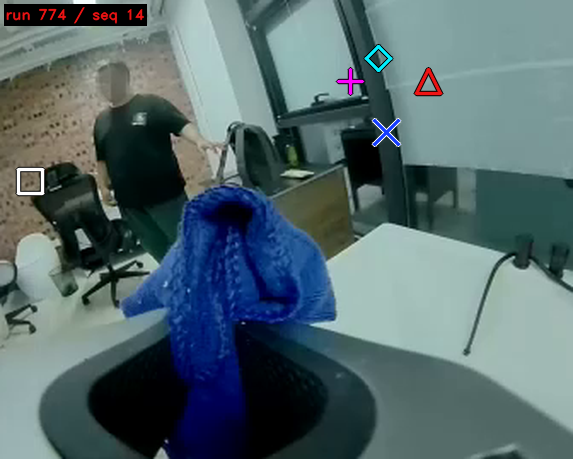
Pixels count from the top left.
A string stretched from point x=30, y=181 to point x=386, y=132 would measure 3.38 m.
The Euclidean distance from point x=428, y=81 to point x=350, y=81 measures 0.44 m.
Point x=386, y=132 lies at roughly 1.25 m from the camera.
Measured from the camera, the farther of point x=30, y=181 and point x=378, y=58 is point x=30, y=181.
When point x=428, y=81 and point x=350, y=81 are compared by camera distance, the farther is point x=350, y=81.
